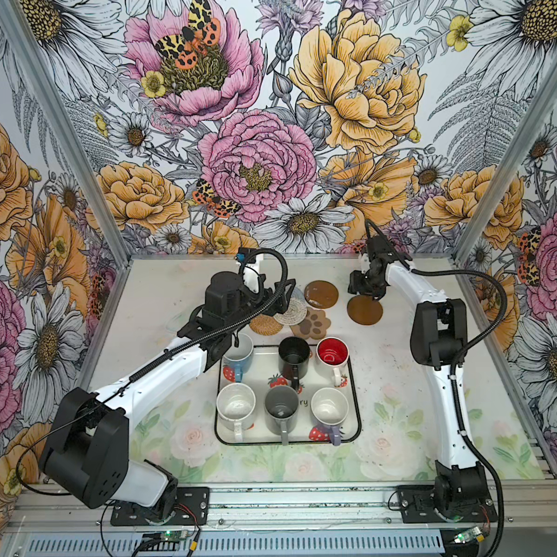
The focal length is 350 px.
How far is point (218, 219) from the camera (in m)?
1.172
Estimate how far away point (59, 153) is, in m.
0.929
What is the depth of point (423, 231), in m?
1.221
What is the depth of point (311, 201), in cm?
112.0
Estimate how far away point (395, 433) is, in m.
0.854
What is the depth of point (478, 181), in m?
1.070
